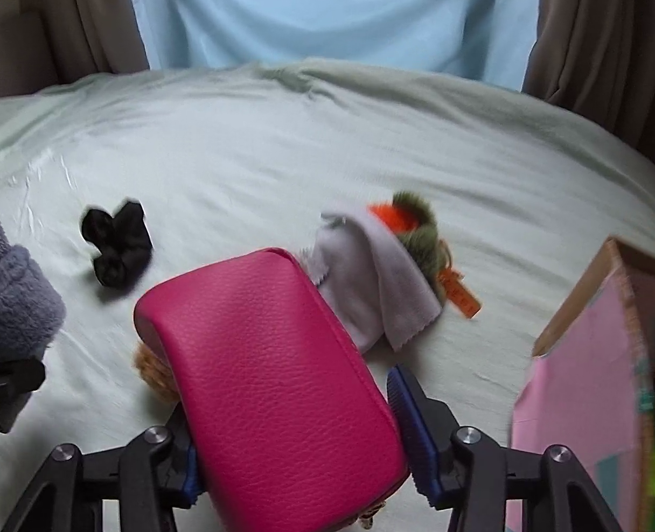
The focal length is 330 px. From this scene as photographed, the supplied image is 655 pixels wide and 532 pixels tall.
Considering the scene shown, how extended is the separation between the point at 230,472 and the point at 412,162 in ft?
1.13

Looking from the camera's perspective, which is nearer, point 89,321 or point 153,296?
point 153,296

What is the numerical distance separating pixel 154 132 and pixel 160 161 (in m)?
0.11

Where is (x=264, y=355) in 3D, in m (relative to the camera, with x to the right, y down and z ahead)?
(-0.017, 0.025, 0.088)

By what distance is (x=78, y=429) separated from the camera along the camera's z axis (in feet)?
0.47

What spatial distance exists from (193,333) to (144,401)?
0.407 ft

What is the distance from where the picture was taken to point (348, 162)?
13.42 inches

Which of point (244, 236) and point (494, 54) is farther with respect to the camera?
point (494, 54)

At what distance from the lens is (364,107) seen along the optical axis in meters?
0.45

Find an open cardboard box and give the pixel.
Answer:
(621, 404)

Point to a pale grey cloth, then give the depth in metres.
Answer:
[374, 285], 0.191 metres

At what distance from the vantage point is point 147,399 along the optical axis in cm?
16.6

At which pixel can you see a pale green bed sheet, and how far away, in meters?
(255,145), 0.369 meters

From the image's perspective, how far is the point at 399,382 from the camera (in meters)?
0.10

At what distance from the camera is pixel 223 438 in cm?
7.2

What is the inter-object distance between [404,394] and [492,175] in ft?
1.06

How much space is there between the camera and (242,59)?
2.803 feet

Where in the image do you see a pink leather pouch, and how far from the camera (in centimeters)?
(277,393), 8.3 centimeters

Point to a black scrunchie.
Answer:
[118, 242]

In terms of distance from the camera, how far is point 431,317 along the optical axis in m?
0.17

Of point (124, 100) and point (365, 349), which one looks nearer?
point (365, 349)

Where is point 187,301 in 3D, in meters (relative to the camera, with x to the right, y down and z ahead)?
(-0.042, 0.010, 0.093)
